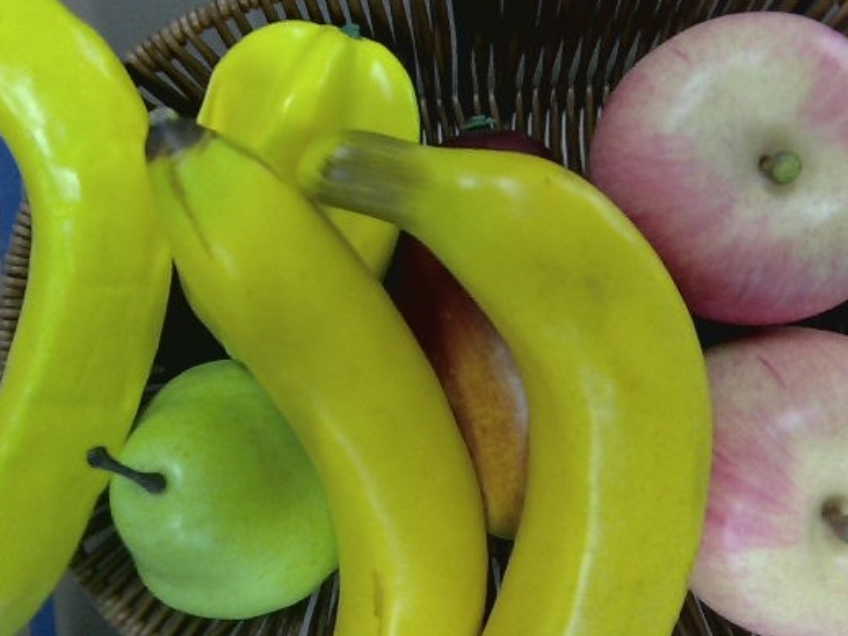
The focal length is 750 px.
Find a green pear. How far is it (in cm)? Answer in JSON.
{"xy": [219, 522], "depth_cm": 18.8}
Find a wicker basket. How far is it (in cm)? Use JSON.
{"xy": [587, 7], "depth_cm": 22.9}
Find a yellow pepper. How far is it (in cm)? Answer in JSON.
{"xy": [311, 105], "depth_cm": 19.2}
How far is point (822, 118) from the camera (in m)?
0.18
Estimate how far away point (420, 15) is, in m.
0.23
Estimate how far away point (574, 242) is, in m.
0.16
